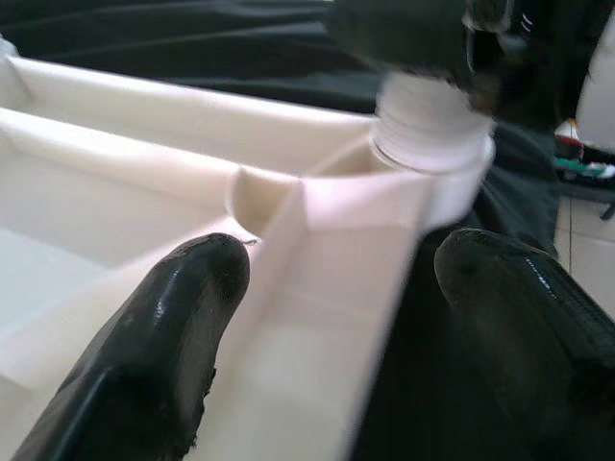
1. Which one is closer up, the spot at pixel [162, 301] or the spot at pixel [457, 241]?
the spot at pixel [162, 301]
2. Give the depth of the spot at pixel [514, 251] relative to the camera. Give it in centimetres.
approx. 7.7 cm
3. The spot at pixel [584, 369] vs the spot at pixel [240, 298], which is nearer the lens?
the spot at pixel [584, 369]
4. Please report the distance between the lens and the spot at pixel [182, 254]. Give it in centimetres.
approx. 7.9 cm
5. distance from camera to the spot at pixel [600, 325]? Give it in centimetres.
approx. 6.0 cm
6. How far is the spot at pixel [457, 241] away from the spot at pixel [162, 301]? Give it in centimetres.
approx. 7.0 cm
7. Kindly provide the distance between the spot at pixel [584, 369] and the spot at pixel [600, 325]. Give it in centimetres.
approx. 0.8 cm
